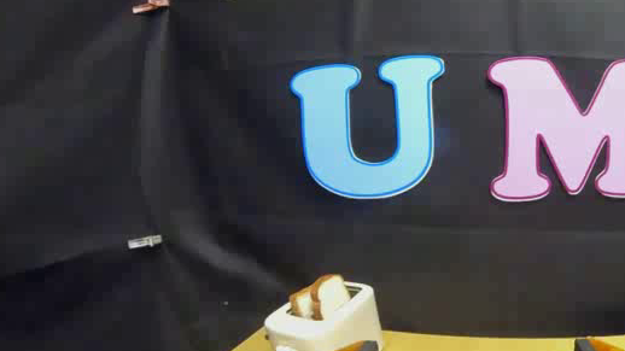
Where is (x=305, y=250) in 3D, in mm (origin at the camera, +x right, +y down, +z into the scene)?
(-22, 197, 924)

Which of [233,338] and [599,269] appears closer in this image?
[599,269]

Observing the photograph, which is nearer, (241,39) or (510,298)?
(510,298)

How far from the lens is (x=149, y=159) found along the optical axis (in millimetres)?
1098

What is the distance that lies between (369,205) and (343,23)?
1.476 feet

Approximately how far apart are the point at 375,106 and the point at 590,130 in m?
0.428

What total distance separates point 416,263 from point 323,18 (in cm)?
64.2

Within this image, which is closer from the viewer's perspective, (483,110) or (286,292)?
(483,110)

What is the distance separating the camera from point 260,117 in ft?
3.049

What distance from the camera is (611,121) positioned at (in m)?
0.565

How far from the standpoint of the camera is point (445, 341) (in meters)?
0.737

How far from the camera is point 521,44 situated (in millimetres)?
630

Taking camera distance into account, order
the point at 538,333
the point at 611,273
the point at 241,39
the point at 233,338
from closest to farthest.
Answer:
the point at 611,273 < the point at 538,333 < the point at 241,39 < the point at 233,338

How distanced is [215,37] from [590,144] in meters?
0.939

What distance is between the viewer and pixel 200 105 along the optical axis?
1021 mm

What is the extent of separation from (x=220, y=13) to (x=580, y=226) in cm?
104.7

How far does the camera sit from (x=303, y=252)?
36.57 inches

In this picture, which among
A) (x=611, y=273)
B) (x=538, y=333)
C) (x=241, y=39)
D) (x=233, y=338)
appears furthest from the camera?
(x=233, y=338)

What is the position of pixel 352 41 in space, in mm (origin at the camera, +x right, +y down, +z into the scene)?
(66, -320, 793)

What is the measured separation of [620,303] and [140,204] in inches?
49.27

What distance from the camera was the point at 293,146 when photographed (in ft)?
2.933

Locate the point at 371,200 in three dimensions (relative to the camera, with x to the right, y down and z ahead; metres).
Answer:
(0.122, 0.061, 0.822)

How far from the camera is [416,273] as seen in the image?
79.7cm
